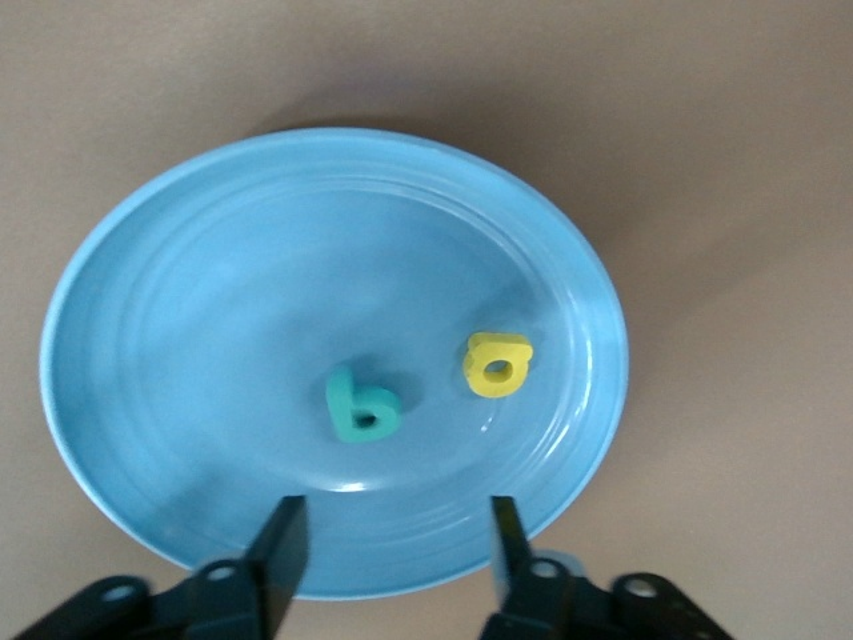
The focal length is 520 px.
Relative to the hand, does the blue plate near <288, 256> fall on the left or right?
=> left
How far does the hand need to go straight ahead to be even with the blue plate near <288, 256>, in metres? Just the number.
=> 0.013
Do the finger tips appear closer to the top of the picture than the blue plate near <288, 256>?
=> no
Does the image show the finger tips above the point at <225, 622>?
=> yes
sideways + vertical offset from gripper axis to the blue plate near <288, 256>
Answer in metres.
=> 0.036 to the left / 0.084 up
